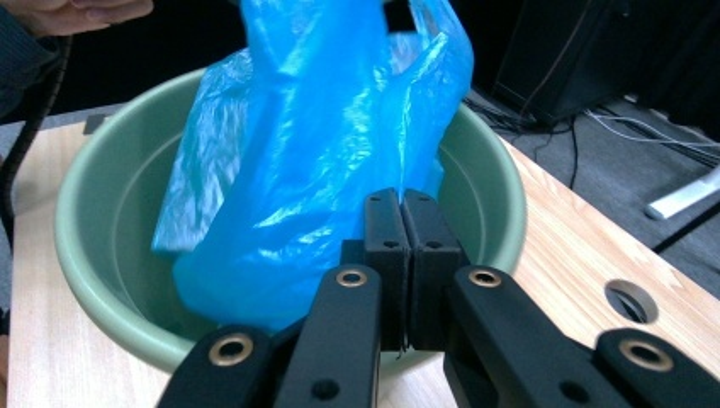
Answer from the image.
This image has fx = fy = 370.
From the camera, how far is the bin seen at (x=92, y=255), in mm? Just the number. 144
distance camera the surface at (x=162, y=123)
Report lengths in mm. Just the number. 214
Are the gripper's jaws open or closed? The gripper's jaws are closed, or very nearly so.
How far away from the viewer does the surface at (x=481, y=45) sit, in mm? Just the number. 1574
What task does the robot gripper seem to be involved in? handling a plastic bag
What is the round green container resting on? a light wooden table
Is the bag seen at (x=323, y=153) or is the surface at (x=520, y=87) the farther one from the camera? surface at (x=520, y=87)
